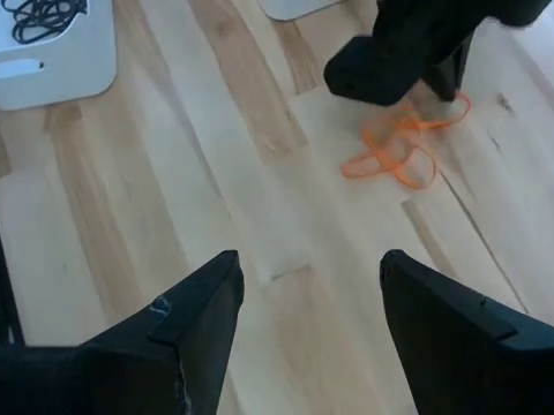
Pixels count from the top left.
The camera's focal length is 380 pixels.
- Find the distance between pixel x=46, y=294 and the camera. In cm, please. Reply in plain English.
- Relative to the camera, pixel x=46, y=294 sits at a depth of 30.6 cm.
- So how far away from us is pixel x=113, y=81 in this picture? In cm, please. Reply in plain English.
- Looking through the camera, pixel x=113, y=81 is about 35.8 cm away.
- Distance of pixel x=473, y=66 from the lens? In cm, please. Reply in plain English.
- Pixel x=473, y=66 is at a depth of 33.9 cm.
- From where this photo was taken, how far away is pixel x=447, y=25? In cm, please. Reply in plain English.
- The estimated depth of pixel x=447, y=25 from the camera is 24.8 cm.
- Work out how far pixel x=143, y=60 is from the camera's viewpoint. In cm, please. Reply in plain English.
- The camera sees pixel x=143, y=60 at a depth of 36.2 cm.
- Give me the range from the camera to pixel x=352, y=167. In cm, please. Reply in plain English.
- The depth of pixel x=352, y=167 is 31.9 cm.
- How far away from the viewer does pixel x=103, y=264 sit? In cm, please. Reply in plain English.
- The distance between the camera and pixel x=103, y=264 comes out to 31.0 cm.
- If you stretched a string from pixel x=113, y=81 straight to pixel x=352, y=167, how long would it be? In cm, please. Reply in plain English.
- In the real scene, pixel x=113, y=81 and pixel x=352, y=167 are separated by 23.9 cm, point to point.
